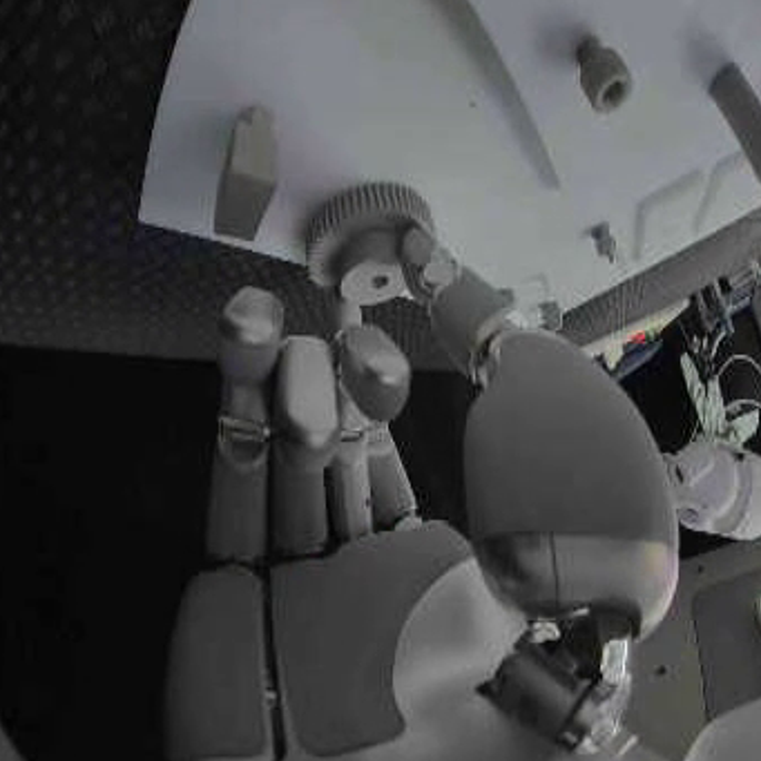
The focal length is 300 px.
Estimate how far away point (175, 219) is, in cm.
8.8
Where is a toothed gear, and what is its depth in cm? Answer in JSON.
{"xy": [391, 208], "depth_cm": 11.0}
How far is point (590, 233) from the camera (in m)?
0.186
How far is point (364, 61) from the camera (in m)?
0.067
